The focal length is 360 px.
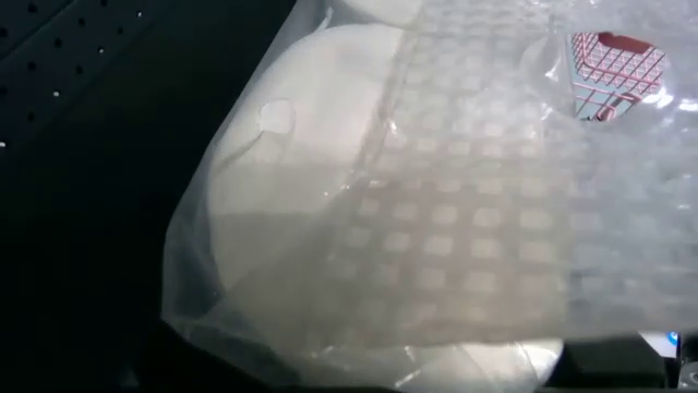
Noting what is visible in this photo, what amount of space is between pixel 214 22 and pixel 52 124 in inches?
6.24

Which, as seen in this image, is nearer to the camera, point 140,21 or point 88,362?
point 88,362

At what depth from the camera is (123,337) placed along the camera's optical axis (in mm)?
211

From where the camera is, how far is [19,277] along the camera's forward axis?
223 millimetres

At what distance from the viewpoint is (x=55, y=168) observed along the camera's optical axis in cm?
25.5

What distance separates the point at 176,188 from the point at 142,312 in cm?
8.7

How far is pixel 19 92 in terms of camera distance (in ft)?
0.814

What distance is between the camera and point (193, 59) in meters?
0.307

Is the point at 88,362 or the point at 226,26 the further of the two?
the point at 226,26

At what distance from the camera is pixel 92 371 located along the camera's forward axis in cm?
20.3

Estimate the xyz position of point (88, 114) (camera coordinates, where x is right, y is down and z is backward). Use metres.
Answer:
(-0.203, -0.068, -0.275)

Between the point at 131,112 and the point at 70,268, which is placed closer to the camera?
the point at 70,268

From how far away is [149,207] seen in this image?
0.812ft

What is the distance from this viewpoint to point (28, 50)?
0.811 feet

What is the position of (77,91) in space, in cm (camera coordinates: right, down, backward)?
(-21.6, -8.8, -28.0)

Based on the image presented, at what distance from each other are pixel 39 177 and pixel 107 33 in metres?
0.129

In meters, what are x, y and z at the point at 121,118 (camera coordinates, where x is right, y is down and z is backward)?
(-0.178, -0.065, -0.276)

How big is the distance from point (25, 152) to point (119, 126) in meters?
0.064

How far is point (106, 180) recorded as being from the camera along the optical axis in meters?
0.254

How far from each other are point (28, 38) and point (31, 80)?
2.8cm

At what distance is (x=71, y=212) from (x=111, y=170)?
0.124 ft
